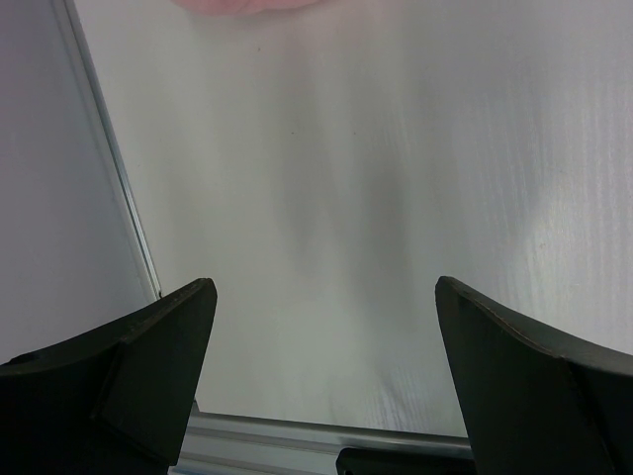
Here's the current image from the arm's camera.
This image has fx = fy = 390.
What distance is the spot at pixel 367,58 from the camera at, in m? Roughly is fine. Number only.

0.20

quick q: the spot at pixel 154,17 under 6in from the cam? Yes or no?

No.

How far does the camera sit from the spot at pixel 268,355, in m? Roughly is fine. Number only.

0.29

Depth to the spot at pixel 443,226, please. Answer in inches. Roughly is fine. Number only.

8

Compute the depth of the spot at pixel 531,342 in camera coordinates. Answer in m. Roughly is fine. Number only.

0.08

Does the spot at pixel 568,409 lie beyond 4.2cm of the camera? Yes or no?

Yes.

